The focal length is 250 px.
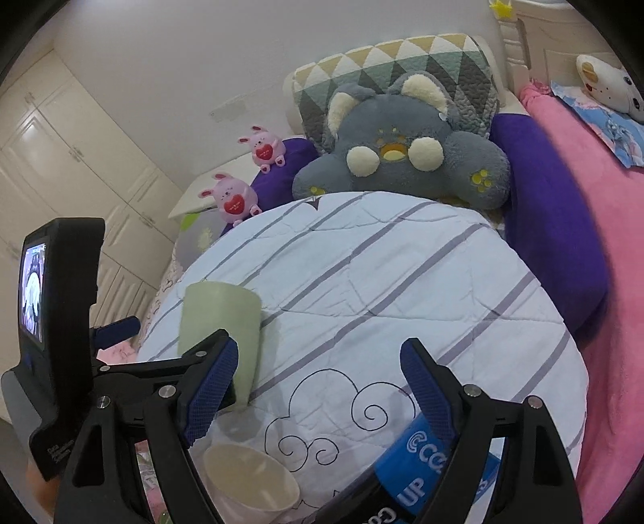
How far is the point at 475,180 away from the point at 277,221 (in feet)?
1.57

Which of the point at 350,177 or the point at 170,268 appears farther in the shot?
the point at 170,268

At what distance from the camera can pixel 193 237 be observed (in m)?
1.08

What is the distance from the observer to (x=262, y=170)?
0.73 meters

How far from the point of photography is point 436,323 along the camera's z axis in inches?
6.49

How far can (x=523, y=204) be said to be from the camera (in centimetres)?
34.7

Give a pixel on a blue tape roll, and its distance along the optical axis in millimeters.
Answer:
(427,468), 76 millimeters

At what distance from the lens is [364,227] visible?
246 mm

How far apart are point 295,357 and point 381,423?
0.09 metres

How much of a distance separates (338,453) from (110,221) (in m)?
1.97

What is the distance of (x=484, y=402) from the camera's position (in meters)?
0.06

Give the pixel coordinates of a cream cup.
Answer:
(250, 488)

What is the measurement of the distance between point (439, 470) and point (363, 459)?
0.267ft

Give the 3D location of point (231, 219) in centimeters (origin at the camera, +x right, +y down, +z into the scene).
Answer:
(-23.0, -15.3, 62.6)

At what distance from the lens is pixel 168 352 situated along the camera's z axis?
0.945 feet

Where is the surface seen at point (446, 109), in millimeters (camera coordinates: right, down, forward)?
(339, -439, 480)

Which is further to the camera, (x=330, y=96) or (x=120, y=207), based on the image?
(x=120, y=207)

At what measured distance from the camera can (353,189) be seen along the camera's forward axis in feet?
2.24

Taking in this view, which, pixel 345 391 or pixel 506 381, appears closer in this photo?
pixel 506 381
